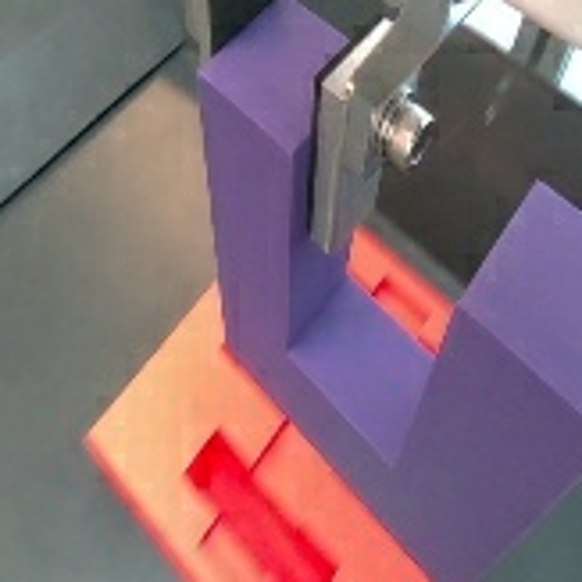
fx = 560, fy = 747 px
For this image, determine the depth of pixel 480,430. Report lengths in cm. 12.1 centimetres.
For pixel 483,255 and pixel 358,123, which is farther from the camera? Pixel 483,255.
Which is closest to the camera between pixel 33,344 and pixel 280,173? Pixel 280,173.
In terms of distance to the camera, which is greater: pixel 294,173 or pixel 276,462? Pixel 276,462.
